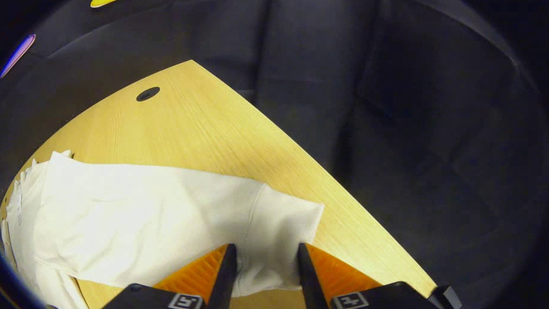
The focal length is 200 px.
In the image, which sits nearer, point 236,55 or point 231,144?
point 231,144

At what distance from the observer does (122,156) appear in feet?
0.682

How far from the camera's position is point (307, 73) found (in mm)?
476

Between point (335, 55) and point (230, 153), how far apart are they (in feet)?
1.353

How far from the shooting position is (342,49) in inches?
15.52

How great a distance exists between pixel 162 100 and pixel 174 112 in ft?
0.230

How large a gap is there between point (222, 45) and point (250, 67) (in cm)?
11.2

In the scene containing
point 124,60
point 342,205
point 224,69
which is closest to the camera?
point 342,205

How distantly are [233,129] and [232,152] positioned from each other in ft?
0.131

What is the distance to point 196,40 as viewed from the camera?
40.4cm

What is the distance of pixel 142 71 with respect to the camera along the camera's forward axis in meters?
0.376

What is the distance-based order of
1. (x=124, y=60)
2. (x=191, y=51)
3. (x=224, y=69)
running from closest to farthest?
(x=124, y=60)
(x=191, y=51)
(x=224, y=69)

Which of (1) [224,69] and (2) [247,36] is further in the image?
(1) [224,69]

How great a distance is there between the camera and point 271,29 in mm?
396

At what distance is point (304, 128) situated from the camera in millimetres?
590

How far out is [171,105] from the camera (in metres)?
0.280

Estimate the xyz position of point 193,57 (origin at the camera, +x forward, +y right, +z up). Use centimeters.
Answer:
(44.8, -22.1, 31.8)

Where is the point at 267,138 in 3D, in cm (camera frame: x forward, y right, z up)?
(21.3, -0.8, 2.0)

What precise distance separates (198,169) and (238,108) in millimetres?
117

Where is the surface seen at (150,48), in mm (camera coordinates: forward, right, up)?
(337, -298, 311)

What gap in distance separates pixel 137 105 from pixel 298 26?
1.376ft

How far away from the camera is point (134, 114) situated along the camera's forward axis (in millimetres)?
278
